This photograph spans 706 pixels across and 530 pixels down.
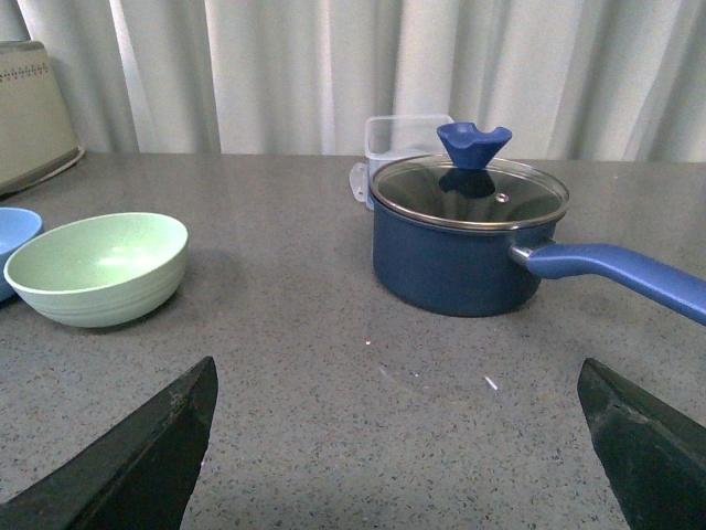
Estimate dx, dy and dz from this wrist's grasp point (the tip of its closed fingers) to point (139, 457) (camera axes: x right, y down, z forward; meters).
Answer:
(-0.042, 0.007, -0.031)

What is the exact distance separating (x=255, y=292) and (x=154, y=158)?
19.42 inches

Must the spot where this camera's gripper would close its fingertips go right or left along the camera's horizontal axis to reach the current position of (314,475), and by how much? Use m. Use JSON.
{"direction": "left", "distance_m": 0.030}

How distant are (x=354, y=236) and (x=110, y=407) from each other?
30.2 centimetres

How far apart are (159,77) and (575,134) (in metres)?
0.719

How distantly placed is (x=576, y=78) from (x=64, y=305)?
0.758 metres

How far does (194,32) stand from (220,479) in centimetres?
72.4

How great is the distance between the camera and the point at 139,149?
80.5cm

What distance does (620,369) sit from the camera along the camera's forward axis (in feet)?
1.052

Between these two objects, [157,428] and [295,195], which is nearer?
[157,428]

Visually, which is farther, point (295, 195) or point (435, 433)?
point (295, 195)

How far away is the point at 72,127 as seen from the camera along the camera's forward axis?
740mm

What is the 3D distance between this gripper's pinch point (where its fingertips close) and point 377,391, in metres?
0.211

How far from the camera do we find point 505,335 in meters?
0.355

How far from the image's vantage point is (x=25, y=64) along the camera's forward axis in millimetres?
640

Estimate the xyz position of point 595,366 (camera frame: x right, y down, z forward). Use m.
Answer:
(0.053, 0.021, 0.096)

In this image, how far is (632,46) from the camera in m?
0.676

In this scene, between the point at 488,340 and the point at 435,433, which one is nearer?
the point at 435,433

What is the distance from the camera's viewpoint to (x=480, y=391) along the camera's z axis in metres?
0.302

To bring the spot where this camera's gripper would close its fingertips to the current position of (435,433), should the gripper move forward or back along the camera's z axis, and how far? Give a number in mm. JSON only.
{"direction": "forward", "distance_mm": 172}

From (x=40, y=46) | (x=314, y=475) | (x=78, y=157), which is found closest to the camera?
(x=314, y=475)

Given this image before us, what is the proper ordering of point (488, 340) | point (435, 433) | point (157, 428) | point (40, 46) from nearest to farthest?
point (157, 428)
point (435, 433)
point (488, 340)
point (40, 46)

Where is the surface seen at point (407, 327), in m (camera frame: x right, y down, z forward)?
(0.045, 0.047, 0.363)

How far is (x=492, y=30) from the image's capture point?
0.670 meters

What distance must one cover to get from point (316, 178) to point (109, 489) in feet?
2.109

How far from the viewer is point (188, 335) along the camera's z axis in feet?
1.163

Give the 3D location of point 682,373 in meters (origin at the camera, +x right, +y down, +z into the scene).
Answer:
(0.240, 0.075, 0.317)
